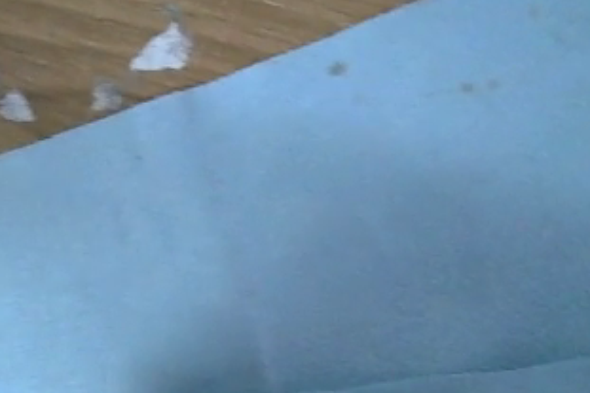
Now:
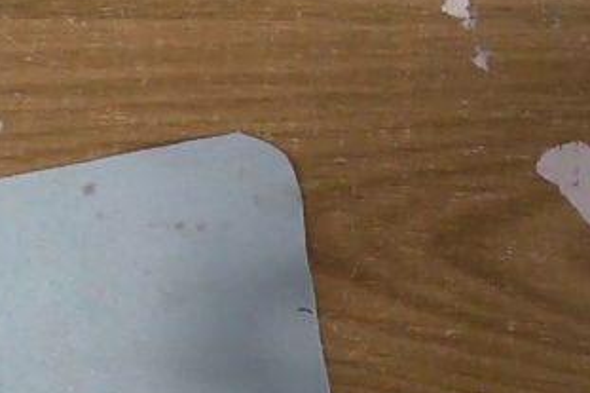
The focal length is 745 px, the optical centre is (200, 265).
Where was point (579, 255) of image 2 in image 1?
out of view
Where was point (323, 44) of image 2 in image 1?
out of view
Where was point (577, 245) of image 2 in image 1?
out of view
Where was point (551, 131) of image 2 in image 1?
out of view
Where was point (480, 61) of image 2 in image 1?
out of view
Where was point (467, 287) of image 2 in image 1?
out of view
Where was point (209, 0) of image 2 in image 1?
out of view
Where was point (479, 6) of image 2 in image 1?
out of view
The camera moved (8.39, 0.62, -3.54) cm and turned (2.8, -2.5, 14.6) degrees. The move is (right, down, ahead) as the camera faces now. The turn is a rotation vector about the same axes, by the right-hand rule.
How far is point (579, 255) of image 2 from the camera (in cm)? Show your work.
Match in image 1: out of view, so can't triangulate
Estimated depth ~ 11.7 cm
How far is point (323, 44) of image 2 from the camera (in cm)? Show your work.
Match in image 1: out of view, so can't triangulate
Estimated depth ~ 12.5 cm
